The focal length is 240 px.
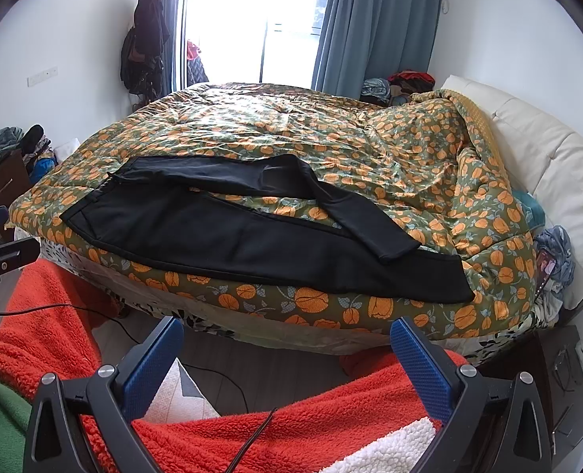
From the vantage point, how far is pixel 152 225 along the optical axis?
434 mm

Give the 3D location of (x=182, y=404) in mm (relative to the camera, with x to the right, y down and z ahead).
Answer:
(-130, 200, 219)

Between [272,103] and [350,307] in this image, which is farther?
[272,103]

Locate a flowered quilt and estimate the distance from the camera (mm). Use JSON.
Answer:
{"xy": [282, 133], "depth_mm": 944}

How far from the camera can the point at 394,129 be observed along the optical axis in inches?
41.99

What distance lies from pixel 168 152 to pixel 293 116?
67.0 cm

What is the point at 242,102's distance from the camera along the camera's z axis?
1258mm

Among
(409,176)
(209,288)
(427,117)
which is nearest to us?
(209,288)

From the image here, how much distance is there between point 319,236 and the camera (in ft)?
1.57

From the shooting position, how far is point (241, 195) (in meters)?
0.56

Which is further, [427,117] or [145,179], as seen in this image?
[427,117]

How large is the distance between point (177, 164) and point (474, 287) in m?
0.82

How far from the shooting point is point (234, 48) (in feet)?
7.82

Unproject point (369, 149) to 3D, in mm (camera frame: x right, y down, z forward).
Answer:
(327, -371, 947)

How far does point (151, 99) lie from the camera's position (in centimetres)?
209.0

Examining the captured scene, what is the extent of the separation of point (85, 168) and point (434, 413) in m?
1.00

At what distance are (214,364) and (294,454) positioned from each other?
641 millimetres

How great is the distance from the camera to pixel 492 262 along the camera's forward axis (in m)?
0.42
